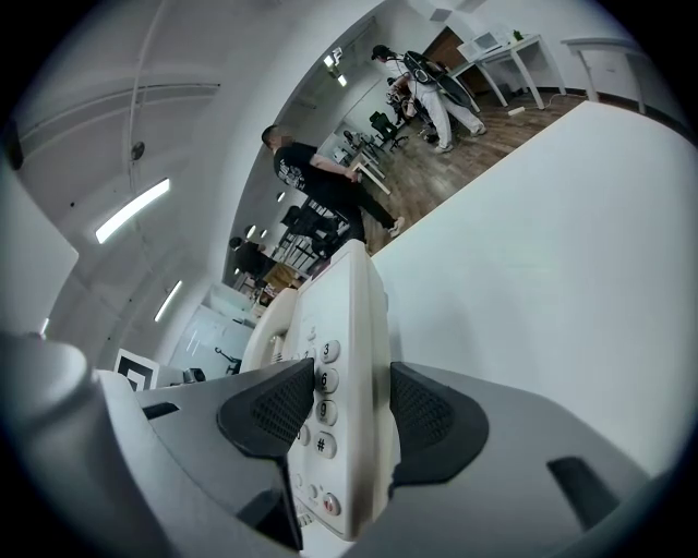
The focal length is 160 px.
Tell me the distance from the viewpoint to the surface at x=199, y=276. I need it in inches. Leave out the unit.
150.9
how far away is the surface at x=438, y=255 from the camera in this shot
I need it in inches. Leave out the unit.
7.4
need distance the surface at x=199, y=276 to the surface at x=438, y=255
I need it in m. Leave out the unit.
5.821
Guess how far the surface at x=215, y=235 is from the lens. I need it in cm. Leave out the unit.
321.5
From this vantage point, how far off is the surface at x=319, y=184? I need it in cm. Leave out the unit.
121.9
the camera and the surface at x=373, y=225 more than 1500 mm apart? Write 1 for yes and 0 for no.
1
